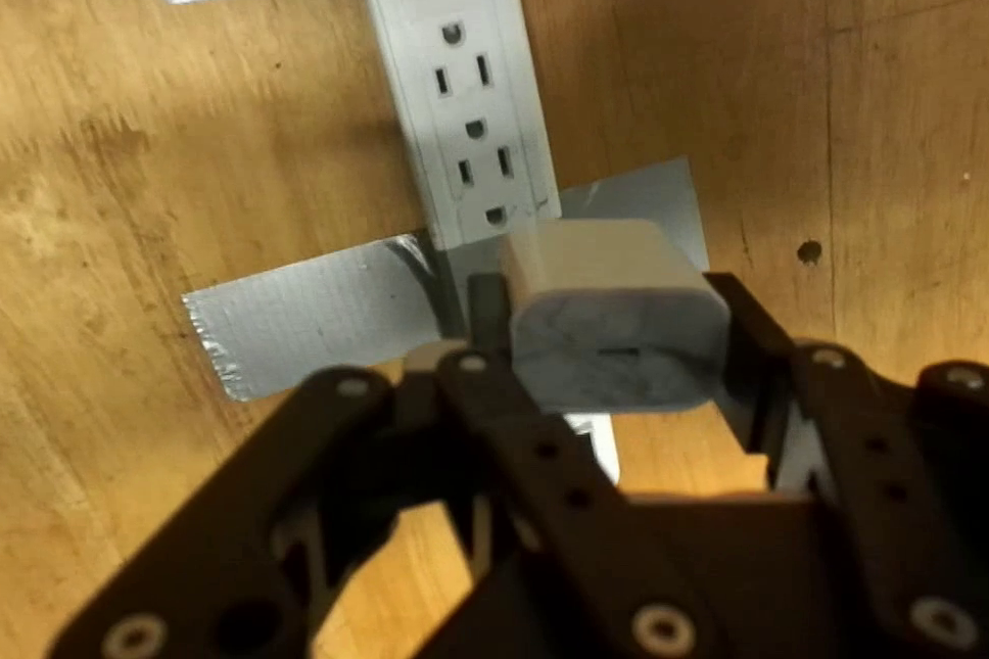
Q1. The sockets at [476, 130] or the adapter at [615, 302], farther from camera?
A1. sockets

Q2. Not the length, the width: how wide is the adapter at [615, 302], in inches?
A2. 1.7

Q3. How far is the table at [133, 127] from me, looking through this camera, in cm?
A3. 24.6

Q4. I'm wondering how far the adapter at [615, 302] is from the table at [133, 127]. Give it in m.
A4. 0.182

